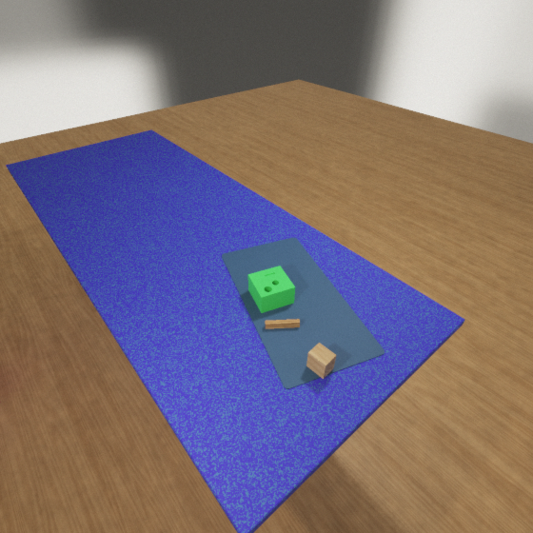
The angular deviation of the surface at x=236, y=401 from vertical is 90°.
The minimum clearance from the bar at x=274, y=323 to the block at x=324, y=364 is 97 mm.
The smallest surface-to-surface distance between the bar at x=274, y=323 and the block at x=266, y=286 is 44 mm.
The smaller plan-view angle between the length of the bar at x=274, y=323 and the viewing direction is 86°.
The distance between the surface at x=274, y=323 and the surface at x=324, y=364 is 184 mm.
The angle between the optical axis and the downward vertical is 50°.
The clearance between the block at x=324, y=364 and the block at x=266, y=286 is 182 mm.
